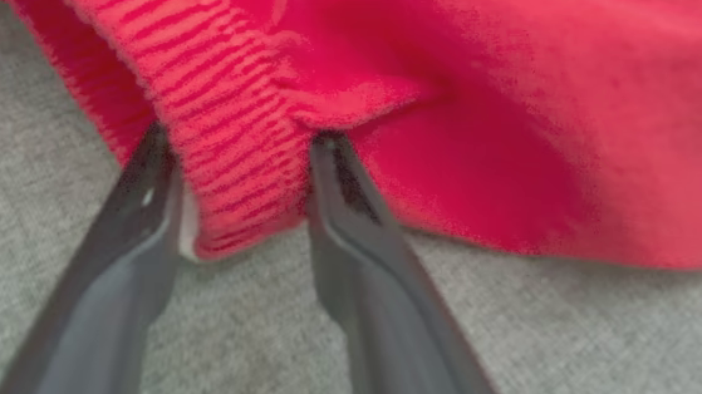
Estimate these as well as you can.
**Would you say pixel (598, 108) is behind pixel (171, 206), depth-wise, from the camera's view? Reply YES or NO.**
YES

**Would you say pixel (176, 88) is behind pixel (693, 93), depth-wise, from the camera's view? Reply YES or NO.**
NO

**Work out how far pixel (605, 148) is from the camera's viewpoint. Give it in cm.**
approximately 11.1 cm

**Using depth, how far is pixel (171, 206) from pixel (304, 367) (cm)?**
approximately 3.7 cm

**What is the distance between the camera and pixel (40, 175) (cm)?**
approximately 9.8 cm

